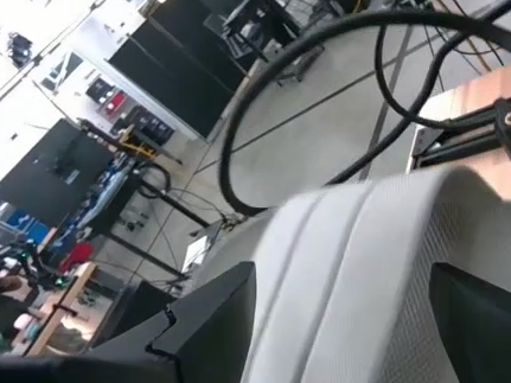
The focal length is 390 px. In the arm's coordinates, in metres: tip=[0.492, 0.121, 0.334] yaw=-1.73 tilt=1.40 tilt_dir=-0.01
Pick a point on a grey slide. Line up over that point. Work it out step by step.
Grey slide: pixel (365, 291)
Where the gripper would land: (358, 290)
Error right in the image ≈ 0.002 m
Error up in the image ≈ -0.001 m
Image right, in the arm's axes = (cos(yaw), sin(yaw)) = (cos(-1.73), sin(-1.73)) = (-0.159, -0.987)
Image up, in the arm's axes = (-sin(yaw), cos(yaw)) = (0.987, -0.159)
Move = error right × image right + error up × image up = 0.002 × (-0.159, -0.987) + (-0.001) × (0.987, -0.159) = (-0.001, -0.002) m
New position = tip + move = (0.492, 0.121) + (-0.001, -0.002) = (0.491, 0.119) m
Distance to move = √((-0.001)² + (-0.002)²) = 0.002 m
Lined up before the move (within 0.02 m)? 0.002 < 0.02, so yes
